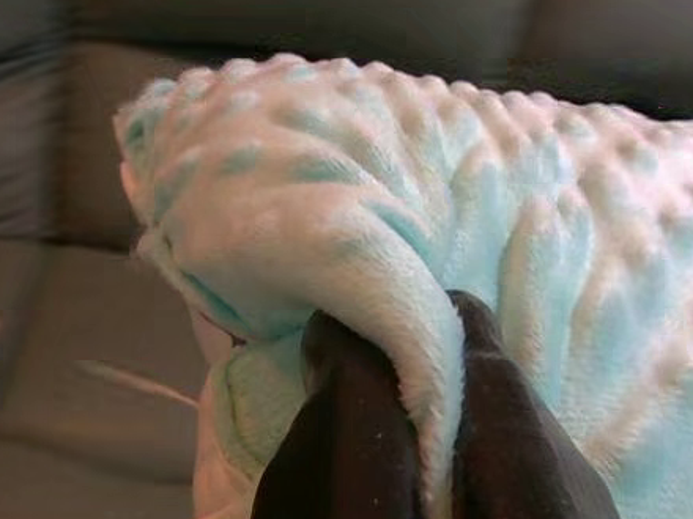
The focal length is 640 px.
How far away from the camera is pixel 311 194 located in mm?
100

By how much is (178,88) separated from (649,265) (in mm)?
119

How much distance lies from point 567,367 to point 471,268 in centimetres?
2.4

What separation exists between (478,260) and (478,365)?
1.80 inches

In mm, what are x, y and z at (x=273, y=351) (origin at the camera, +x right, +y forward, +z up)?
(-12, 109, -16)

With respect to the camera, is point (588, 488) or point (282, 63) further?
point (282, 63)

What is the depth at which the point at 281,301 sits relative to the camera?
0.098m

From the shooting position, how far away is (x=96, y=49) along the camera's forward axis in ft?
2.759

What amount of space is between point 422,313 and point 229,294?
4.6 centimetres

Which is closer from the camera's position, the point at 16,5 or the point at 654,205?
the point at 654,205

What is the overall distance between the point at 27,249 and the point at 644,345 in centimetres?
86.6

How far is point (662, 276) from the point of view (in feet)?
0.401

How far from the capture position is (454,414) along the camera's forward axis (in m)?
0.066

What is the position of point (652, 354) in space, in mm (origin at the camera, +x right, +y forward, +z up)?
(53, 108, -16)

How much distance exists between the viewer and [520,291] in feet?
0.359

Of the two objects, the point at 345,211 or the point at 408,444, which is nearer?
the point at 408,444

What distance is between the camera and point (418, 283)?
3.08 inches

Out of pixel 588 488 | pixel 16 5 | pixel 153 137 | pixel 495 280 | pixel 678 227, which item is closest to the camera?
pixel 588 488

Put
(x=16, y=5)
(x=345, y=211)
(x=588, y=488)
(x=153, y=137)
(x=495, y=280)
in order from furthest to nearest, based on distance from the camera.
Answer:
(x=16, y=5) → (x=153, y=137) → (x=495, y=280) → (x=345, y=211) → (x=588, y=488)

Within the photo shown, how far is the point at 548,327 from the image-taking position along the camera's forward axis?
10.5 cm

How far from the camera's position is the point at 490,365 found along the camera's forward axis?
7.1cm

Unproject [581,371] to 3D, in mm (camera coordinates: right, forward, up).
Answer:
(38, 102, -18)

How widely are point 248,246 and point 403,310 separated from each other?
0.114 feet
